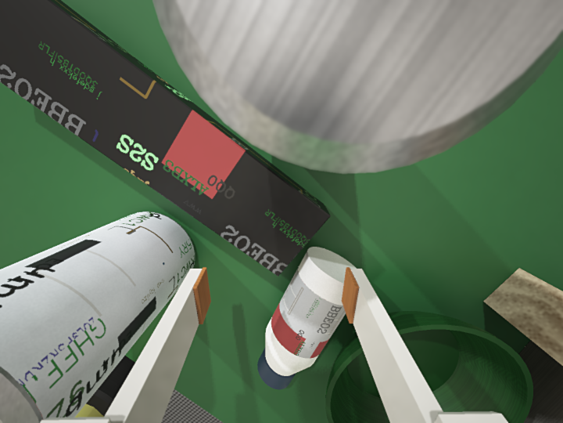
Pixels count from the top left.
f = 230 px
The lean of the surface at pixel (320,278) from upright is 58 degrees.
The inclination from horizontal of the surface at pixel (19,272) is 90 degrees.
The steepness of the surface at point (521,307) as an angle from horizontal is 90 degrees.
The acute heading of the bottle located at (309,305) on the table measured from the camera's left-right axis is 66 degrees.
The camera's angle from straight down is 16 degrees.
